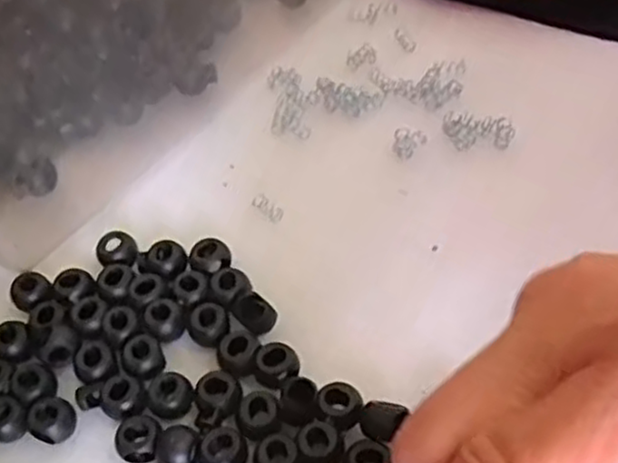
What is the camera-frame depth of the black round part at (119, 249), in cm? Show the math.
Opposite edges: (95, 249), (137, 248)
Real size across the line of sight ≈ 2.0 cm
Apparent size = √((137 - 95)² + (249 - 248)²) = 42 px
Focal length ≈ 710 px
Distance from the camera = focal length · real size / apparent size = 710 · 2.0 / 42 = 33.8 cm
